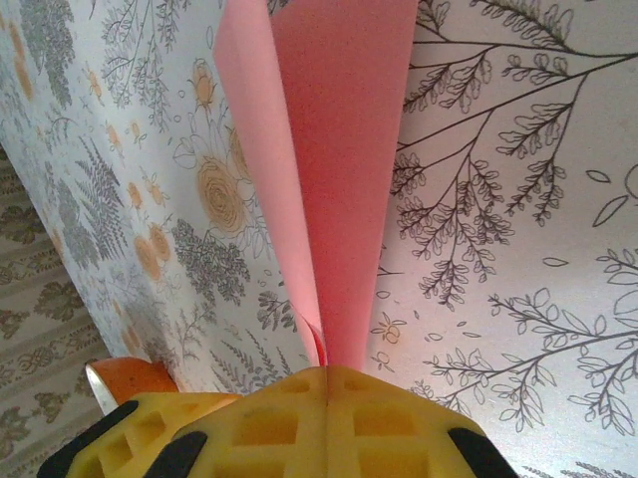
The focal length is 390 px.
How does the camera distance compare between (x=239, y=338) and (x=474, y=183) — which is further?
(x=239, y=338)

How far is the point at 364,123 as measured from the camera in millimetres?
116

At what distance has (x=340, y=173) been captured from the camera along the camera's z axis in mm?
122

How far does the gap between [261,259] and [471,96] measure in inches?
5.00

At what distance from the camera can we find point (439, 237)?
0.397 ft

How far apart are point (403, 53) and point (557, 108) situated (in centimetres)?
4.1

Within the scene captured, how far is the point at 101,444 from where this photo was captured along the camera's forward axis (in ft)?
0.452

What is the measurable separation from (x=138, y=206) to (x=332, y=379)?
0.830 feet

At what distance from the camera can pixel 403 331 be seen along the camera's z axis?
14.6cm

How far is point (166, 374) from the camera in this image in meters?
0.390

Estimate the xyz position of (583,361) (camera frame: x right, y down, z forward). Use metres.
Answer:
(0.070, 0.033, 0.104)

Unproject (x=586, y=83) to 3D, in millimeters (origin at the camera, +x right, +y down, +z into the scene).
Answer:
(57, -33, 82)

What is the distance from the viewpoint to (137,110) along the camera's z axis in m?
0.233

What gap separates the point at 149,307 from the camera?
359mm

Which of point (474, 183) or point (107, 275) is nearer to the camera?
point (474, 183)

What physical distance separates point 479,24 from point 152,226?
0.830 ft

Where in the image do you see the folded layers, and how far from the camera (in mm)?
(339, 149), 121 mm

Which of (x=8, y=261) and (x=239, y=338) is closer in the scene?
(x=239, y=338)
